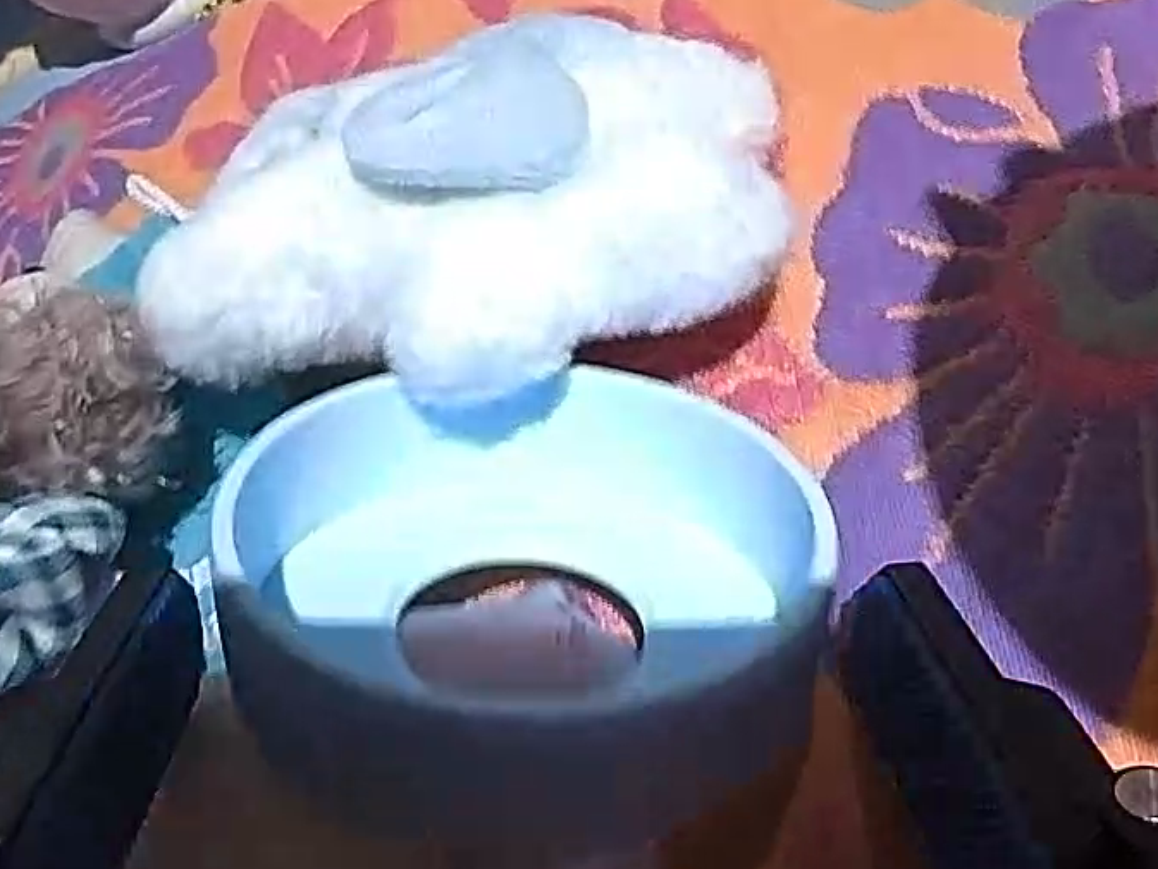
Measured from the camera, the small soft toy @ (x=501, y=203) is 0.133m away.
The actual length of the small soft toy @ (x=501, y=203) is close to 0.094m.
